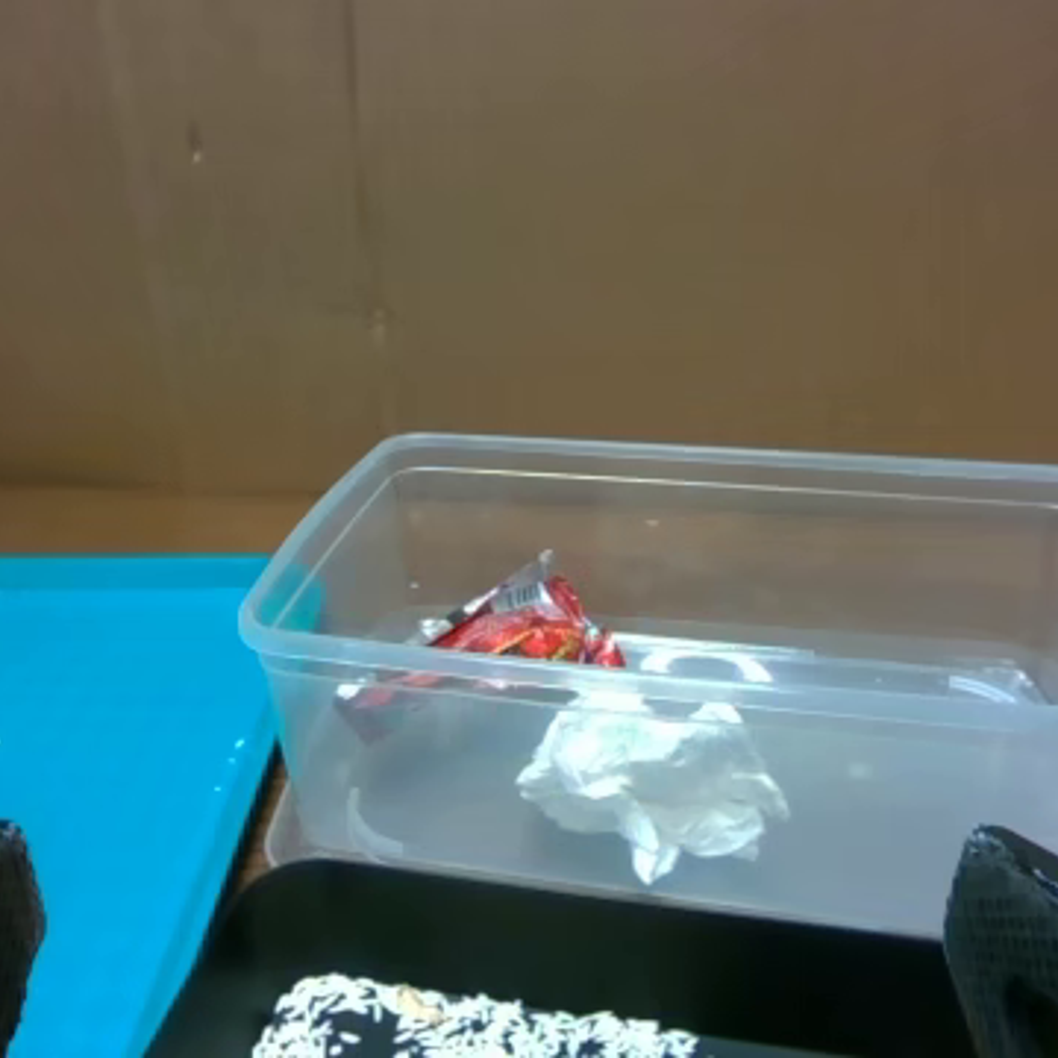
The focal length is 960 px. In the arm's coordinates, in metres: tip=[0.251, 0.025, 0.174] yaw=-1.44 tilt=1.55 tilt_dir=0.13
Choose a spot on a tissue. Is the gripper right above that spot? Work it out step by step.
Tissue: pixel (645, 777)
Going straight down, the gripper lands: below the image
Error right in the image ≈ 0.046 m
Error up in the image ≈ 0.163 m
Image right, in the arm's axes = (cos(yaw), sin(yaw)) = (cos(-1.44), sin(-1.44)) = (0.130, -0.991)
Image up, in the arm's axes = (-sin(yaw), cos(yaw)) = (0.991, 0.130)
Move = error right × image right + error up × image up = 0.046 × (0.130, -0.991) + 0.163 × (0.991, 0.130) = (0.168, -0.024) m
Target = tip + move = (0.251, 0.025) + (0.168, -0.024) = (0.419, 0.001) m
Distance to move = √(0.168² + (-0.024)²) = 0.170 m
Lined up (within 0.02 m)? 0.170 ≥ 0.02, so no
